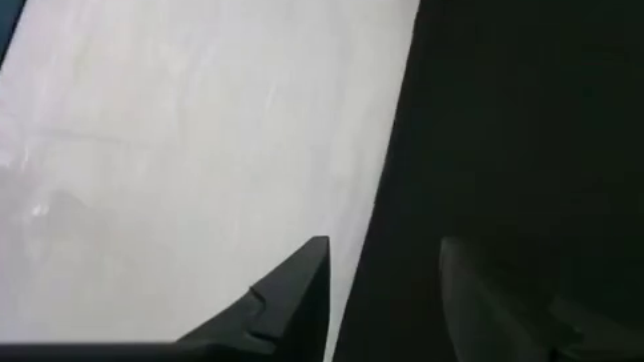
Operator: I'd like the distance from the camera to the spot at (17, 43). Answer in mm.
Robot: 327 mm
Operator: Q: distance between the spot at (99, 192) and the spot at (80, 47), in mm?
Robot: 110 mm
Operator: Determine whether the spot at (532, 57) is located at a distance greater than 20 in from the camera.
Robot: no
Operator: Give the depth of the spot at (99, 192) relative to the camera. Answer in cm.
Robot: 29.1 cm
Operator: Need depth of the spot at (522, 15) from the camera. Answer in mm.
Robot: 260 mm
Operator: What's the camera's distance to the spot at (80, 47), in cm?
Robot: 31.8 cm
